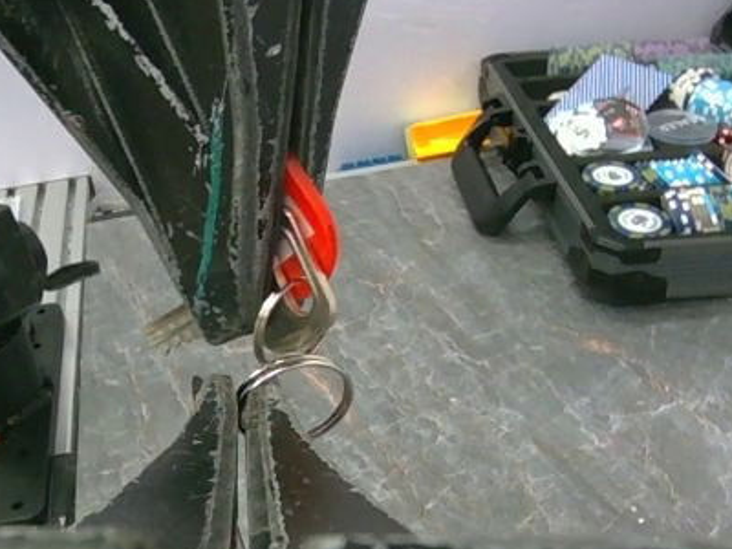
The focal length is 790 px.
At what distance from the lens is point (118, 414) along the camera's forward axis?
1.577 feet

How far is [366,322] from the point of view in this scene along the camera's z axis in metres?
0.550

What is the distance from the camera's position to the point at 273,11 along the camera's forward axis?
0.109m

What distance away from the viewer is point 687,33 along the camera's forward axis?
0.821 meters

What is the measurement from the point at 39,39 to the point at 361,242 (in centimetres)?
50.0

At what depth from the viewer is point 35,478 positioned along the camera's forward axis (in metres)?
0.427

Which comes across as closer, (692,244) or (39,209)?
(692,244)

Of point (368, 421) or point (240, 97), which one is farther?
point (368, 421)

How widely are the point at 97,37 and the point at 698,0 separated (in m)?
0.790

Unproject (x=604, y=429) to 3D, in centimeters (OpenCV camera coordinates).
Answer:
(13.3, 8.8, 46.8)

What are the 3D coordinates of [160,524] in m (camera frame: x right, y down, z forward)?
(-0.021, 0.025, 0.077)

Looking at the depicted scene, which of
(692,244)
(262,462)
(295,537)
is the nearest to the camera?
(295,537)

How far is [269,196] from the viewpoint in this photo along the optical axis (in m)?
0.124

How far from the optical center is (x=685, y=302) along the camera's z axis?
0.557 meters

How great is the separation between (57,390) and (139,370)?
0.055 meters

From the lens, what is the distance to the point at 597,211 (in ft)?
1.799

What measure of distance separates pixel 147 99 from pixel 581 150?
529 mm

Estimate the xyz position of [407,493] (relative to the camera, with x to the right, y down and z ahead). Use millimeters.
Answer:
(21, 118, 431)

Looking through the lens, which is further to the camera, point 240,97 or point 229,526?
point 240,97

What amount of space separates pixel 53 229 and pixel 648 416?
48.6 cm

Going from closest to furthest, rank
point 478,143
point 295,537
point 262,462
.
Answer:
point 295,537, point 262,462, point 478,143

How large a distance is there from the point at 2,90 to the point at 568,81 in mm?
501

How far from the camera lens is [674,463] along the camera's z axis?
17.57 inches
